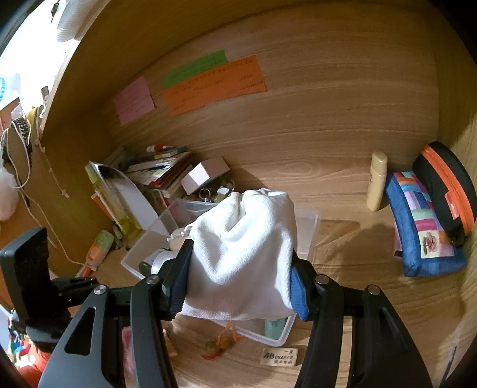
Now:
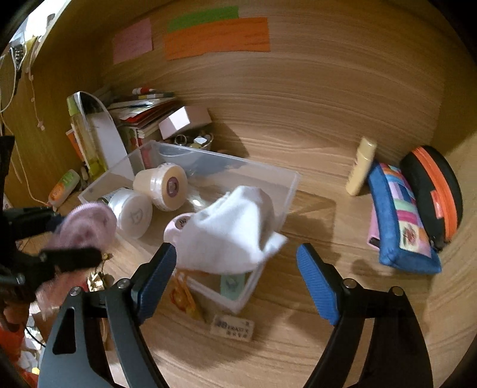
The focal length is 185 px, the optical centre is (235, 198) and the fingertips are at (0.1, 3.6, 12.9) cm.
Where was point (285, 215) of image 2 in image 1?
[313, 247]
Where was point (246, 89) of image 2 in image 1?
[252, 132]
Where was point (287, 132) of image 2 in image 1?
[301, 164]
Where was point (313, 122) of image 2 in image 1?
[323, 149]
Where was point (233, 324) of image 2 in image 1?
[279, 354]
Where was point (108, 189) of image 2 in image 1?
[147, 251]
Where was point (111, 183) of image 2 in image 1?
[149, 245]
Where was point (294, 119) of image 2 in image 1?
[305, 151]
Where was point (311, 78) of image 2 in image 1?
[312, 107]
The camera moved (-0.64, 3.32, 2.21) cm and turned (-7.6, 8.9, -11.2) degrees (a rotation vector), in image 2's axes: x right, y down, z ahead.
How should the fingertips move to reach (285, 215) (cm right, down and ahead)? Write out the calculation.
Match in image 1: (313, 247)
Lens distortion: too large to triangulate
Depth ≈ 16.4 cm
Right of the camera = (x − centre x) × depth ÷ focal length = (285 − 235) × 16.4 ÷ 185 = 4.4 cm
Down from the camera = (y − centre y) × depth ÷ focal length = (215 − 198) × 16.4 ÷ 185 = 1.5 cm
From the fingertips = (right, down, depth) − fingertips = (4.4, 1.5, 16.4) − (0.1, 3.6, 12.9) = (4.3, -2.1, 3.5) cm
Between the fingers? no
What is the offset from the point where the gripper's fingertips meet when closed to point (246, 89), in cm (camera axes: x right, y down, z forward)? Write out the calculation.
Match in image 1: (252, 132)
Lens distortion: too large to triangulate
Depth ≈ 27.7 cm
Right of the camera ≈ 1.8 cm
Down from the camera ≈ -18.7 cm
From the fingertips = (right, down, depth) − fingertips = (1.8, -18.7, 27.7) − (0.1, 3.6, 12.9) = (1.7, -22.3, 14.8) cm
Between the fingers? no
